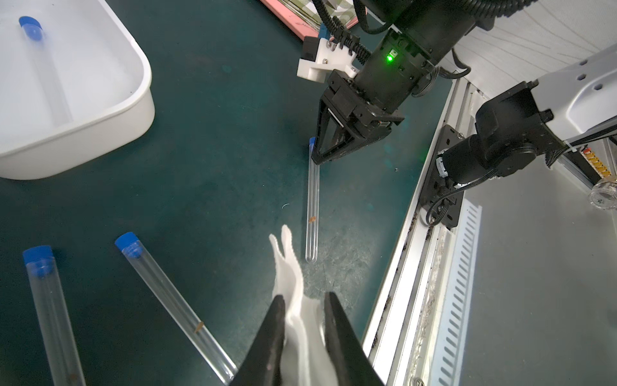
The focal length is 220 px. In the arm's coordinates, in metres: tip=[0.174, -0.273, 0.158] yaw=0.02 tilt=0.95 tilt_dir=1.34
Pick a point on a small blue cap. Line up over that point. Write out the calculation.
Small blue cap: at (127, 239)
Going straight down, the gripper lands at: (305, 308)
Gap right in the image ≈ -0.126 m
Gap up in the image ≈ 0.049 m
Image right, in the arm's axes = (cos(yaw), sin(yaw)) = (cos(0.02), sin(0.02)) = (1.000, 0.020)
Image up, in the arm's axes = (-sin(yaw), cos(yaw)) = (-0.020, 1.000)
Move = gap right × image right + gap up × image up = -0.126 × (1.000, 0.020) + 0.049 × (-0.020, 1.000) = (-0.127, 0.046) m
Goal = tip + move = (0.174, -0.273) + (-0.127, 0.046) = (0.047, -0.227) m
Distance to move = √((-0.127)² + 0.046²) = 0.135 m
Lined up to begin with (within 0.02 m)? 0.135 ≥ 0.02, so no
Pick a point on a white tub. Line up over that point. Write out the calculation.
White tub: at (101, 63)
Going straight down, the gripper lands at: (305, 308)
Gap right in the image ≈ -0.209 m
Gap up in the image ≈ 0.240 m
Image right, in the arm's axes = (cos(yaw), sin(yaw)) = (cos(0.02), sin(0.02)) = (1.000, 0.020)
Image up, in the arm's axes = (-sin(yaw), cos(yaw)) = (-0.020, 1.000)
Move = gap right × image right + gap up × image up = -0.209 × (1.000, 0.020) + 0.240 × (-0.020, 1.000) = (-0.214, 0.236) m
Goal = tip + move = (0.174, -0.273) + (-0.214, 0.236) = (-0.040, -0.037) m
Distance to move = √((-0.214)² + 0.236²) = 0.319 m
Lined up to begin with (within 0.02 m)? 0.319 ≥ 0.02, so no
